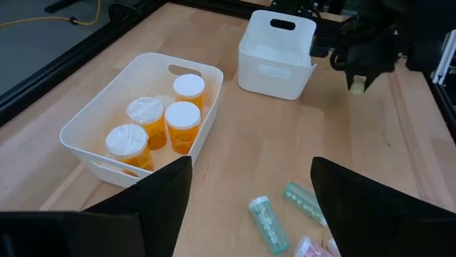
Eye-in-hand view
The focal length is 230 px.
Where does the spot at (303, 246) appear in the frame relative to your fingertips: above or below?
In the frame, the spot at (303, 246) is below the fingertips.
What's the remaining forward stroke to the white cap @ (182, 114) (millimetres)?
That'd be 189 millimetres.
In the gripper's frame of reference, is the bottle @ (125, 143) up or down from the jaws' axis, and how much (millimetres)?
The up/down move of the end effector in its own frame that lines it up with the bottle @ (125, 143) is 45 millimetres down.
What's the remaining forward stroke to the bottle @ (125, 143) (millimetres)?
That'd be 140 millimetres.
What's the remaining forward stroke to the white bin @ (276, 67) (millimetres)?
That'd be 316 millimetres.
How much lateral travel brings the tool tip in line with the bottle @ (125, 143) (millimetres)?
127 millimetres left or so.
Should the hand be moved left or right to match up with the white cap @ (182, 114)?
Going by the photo, left.
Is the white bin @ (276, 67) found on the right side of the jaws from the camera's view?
Yes.
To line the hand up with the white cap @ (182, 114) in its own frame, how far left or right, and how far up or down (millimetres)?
The gripper should go 71 millimetres left and 26 millimetres down.
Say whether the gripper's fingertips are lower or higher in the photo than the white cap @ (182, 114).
The gripper's fingertips are lower in the photo.
